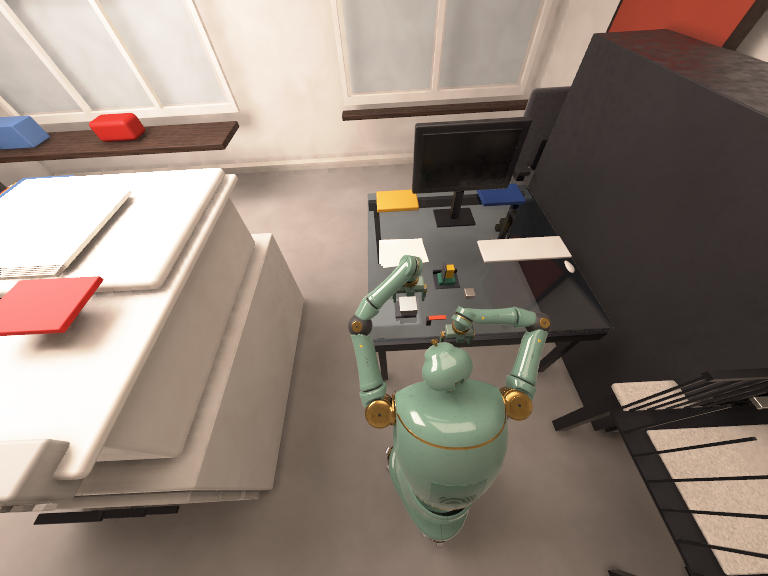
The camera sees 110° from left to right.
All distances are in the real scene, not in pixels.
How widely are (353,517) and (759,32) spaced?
318.4 centimetres

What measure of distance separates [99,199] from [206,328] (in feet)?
2.361

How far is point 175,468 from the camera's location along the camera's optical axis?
102.0 centimetres

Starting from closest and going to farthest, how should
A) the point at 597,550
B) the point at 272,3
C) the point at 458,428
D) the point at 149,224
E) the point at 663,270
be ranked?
the point at 458,428 < the point at 149,224 < the point at 663,270 < the point at 597,550 < the point at 272,3

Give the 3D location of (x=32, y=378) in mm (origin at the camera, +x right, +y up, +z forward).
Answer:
(-1026, -264, 792)

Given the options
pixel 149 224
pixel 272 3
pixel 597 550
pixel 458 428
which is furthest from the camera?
pixel 272 3

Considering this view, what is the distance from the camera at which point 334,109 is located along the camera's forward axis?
3.269 m

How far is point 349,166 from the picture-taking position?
12.180 feet

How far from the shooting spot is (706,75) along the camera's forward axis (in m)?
1.104

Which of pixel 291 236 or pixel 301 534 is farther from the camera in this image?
pixel 291 236

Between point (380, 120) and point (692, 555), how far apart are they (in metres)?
4.010

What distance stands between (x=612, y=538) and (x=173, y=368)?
7.433 feet

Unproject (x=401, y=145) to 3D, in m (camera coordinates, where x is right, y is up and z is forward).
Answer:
(0.235, 1.913, 3.641)

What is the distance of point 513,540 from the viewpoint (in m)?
1.432

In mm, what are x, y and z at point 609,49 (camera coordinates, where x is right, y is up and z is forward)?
(1208, 1278, 1454)

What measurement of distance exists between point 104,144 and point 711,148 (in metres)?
4.337

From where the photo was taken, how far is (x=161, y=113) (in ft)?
9.989

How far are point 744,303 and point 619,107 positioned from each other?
1.094 metres

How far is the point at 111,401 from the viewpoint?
29.26 inches

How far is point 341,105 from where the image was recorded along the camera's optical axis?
10.624ft

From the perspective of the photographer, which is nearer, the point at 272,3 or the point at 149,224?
the point at 149,224

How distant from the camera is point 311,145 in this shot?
3.596m

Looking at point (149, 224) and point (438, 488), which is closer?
point (438, 488)
